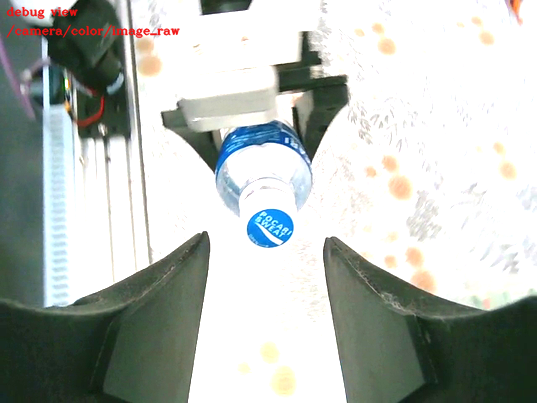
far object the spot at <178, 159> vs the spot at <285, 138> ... The spot at <178, 159>
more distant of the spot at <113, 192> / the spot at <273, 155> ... The spot at <113, 192>
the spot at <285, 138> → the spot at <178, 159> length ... 31.2 cm
